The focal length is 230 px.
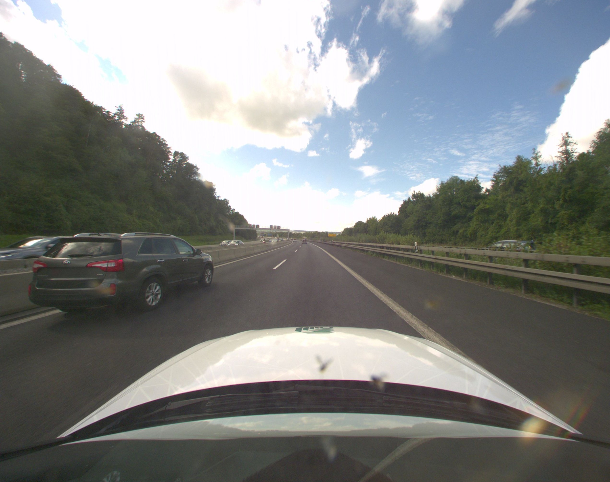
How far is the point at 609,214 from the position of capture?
2011 centimetres

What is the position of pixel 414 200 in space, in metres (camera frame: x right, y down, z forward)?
(36.46, -13.12, 76.35)

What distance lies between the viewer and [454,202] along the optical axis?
42135 millimetres

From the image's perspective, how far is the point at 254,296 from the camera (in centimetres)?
633

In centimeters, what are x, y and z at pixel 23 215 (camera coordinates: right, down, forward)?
(-4215, -369, 3598)

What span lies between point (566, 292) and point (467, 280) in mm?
3071

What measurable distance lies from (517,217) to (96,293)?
39.9 metres

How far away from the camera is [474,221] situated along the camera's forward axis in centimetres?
3752

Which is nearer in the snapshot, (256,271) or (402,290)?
(402,290)

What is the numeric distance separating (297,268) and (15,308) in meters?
10.0

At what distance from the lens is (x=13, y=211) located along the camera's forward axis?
36.6 meters

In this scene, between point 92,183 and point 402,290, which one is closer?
point 402,290

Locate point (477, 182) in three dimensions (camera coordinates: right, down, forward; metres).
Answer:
(30.61, -10.18, 40.22)

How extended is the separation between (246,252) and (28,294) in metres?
21.3

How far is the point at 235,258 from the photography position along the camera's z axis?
65.8 ft

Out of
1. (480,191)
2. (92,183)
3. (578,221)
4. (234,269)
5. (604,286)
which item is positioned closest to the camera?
(604,286)

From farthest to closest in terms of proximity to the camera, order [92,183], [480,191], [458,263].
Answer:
1. [92,183]
2. [480,191]
3. [458,263]

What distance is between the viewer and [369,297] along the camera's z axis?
6.08 metres

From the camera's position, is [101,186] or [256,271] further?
[101,186]

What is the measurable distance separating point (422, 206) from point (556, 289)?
52910 mm

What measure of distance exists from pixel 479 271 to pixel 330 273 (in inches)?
233

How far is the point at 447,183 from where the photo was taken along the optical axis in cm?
4602

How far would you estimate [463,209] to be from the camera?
4049 cm
